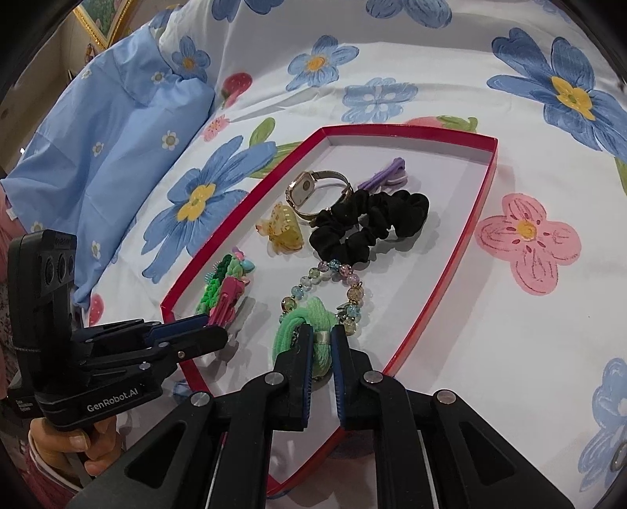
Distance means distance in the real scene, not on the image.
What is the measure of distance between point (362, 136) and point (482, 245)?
18.3 cm

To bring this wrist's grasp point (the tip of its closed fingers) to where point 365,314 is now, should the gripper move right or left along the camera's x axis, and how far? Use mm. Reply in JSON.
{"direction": "right", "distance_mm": 28}

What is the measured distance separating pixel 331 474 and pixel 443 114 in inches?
12.73

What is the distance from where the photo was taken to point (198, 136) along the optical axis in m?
0.465

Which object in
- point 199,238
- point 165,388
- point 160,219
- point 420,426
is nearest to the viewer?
point 420,426

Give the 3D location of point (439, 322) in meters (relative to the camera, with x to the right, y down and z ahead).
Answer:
(0.068, 0.030, 0.122)

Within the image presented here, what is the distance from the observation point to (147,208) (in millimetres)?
424

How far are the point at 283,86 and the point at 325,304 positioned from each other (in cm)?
41.5

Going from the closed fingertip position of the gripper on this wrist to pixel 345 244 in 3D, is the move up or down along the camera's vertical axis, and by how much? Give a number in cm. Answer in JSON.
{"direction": "up", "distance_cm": 5.3}

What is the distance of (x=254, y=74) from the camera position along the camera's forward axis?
15.52 inches

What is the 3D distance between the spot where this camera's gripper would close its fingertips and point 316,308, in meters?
0.015

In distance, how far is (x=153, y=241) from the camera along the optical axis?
13.50 inches

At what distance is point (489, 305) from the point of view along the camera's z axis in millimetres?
113

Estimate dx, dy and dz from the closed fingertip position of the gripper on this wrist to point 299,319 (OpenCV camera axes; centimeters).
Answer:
(-1.2, -0.7, 0.8)

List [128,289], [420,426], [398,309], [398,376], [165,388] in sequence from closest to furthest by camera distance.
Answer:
[420,426]
[398,376]
[398,309]
[165,388]
[128,289]

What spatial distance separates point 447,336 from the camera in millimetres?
116

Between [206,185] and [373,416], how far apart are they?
0.385 metres

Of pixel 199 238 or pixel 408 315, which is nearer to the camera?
pixel 408 315

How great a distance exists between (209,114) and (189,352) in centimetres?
63.2

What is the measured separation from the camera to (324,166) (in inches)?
9.92

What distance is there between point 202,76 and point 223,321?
26.17 inches

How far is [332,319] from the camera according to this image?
0.133 m

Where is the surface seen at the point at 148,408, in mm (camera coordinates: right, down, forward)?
(-156, 128, 152)

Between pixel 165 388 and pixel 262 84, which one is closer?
pixel 165 388

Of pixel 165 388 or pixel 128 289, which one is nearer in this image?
pixel 165 388

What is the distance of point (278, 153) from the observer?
0.294 metres

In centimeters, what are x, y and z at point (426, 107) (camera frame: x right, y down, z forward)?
(12.5, -18.8, 21.5)
